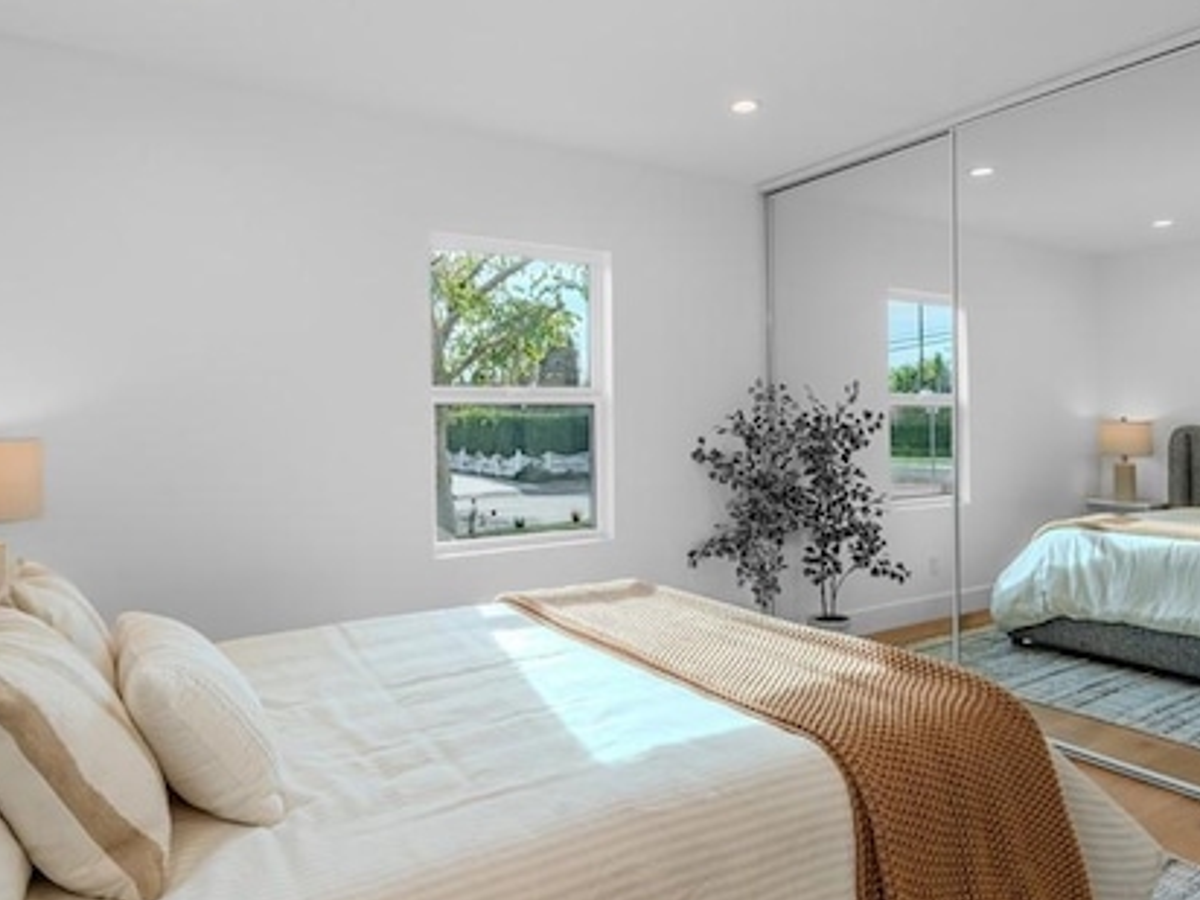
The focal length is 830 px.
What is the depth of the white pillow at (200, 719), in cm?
133.2
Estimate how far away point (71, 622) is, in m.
1.692
